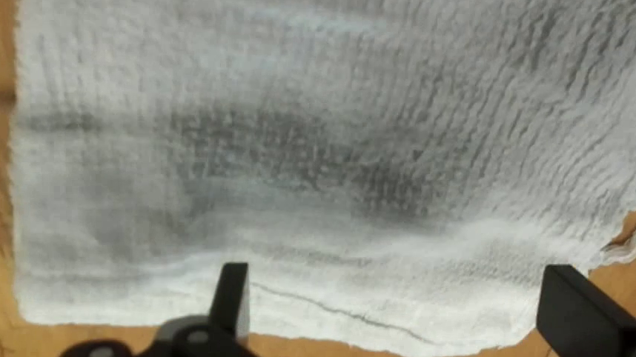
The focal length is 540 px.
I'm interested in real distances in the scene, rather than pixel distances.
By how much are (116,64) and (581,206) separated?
0.560 ft

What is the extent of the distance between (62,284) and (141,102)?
7.6 centimetres

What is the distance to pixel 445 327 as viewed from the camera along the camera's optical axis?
9.46 inches

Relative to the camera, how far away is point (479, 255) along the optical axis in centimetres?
21.5

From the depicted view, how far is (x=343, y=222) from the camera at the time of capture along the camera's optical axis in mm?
195

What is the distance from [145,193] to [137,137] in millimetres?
21

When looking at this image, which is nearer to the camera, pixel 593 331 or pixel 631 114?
pixel 593 331

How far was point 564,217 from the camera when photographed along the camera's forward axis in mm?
211

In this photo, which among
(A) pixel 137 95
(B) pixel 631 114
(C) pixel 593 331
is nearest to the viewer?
(C) pixel 593 331

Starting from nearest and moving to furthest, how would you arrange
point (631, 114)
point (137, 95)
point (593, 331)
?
point (593, 331), point (137, 95), point (631, 114)

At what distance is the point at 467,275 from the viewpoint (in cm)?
22.1

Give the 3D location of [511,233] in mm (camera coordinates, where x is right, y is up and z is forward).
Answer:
(73, -21, 207)

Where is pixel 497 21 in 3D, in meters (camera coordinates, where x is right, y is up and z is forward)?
(0.053, 0.046, 0.166)

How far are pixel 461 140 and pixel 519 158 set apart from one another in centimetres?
2.3

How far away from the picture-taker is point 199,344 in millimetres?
110

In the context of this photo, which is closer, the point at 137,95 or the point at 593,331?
the point at 593,331

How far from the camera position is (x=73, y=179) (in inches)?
6.69

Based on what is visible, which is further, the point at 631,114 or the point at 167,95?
the point at 631,114

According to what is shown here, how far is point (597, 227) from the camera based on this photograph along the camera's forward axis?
0.705 ft

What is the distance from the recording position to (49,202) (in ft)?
0.568

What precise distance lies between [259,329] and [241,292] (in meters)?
0.103

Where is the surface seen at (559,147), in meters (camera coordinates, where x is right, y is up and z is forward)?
(0.081, 0.010, 0.189)

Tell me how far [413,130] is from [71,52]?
0.107 metres
